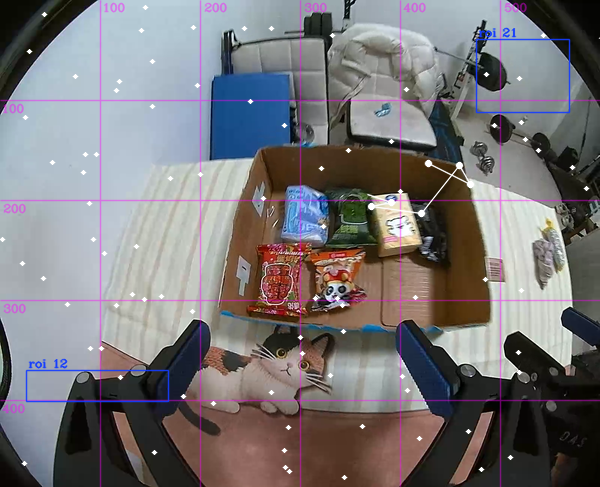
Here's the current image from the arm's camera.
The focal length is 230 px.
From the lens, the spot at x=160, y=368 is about 6.6 cm away.
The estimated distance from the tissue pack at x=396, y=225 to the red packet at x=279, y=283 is 19.2 cm.
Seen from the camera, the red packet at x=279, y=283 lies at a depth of 31.8 cm.
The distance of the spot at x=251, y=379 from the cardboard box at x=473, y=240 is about 39.4 cm.
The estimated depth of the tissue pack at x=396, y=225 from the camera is 32.3 cm.
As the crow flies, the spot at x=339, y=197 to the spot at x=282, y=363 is 27.7 cm.
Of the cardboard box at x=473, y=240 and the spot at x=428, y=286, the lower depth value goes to the cardboard box at x=473, y=240.
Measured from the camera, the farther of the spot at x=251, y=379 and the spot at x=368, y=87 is the spot at x=368, y=87.
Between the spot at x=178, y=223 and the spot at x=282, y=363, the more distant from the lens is the spot at x=178, y=223.
